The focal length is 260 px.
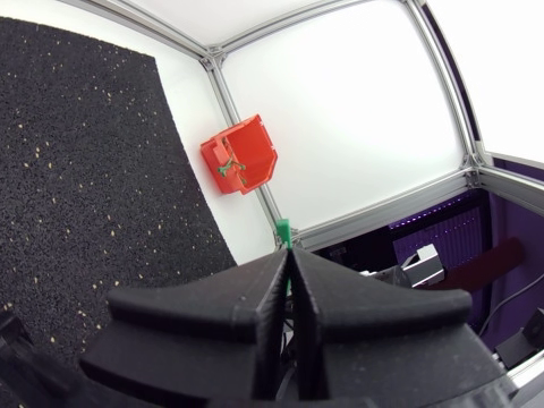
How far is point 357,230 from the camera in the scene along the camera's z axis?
0.830 meters

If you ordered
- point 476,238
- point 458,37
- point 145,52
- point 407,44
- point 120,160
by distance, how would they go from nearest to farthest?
1. point 120,160
2. point 145,52
3. point 458,37
4. point 407,44
5. point 476,238

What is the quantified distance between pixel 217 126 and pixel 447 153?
2.551 feet

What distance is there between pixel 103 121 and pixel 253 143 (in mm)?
488

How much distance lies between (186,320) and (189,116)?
2.020 ft

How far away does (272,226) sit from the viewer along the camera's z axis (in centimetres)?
88.7

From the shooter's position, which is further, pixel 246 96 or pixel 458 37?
pixel 246 96

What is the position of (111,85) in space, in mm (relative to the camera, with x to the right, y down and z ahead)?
(-255, -178, 314)

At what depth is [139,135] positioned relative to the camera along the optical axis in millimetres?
364

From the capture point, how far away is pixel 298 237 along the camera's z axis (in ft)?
2.877

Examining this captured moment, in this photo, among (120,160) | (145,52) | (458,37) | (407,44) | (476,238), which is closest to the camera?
(120,160)

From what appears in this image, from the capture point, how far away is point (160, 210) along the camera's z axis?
14.45 inches

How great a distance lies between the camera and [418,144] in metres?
0.751

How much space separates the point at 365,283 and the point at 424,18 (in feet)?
3.201

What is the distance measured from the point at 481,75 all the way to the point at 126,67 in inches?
34.95

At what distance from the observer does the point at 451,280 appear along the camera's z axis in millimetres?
2102

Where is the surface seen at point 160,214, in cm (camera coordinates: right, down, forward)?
(-16.9, 1.8, 36.4)

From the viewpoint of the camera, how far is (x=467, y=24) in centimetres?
42.2

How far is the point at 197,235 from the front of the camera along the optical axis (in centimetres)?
44.2

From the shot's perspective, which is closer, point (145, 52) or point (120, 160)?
point (120, 160)

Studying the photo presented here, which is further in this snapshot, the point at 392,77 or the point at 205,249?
the point at 392,77

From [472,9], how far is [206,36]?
2.610 feet

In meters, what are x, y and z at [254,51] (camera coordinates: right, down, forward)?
(-0.067, -0.518, 0.768)
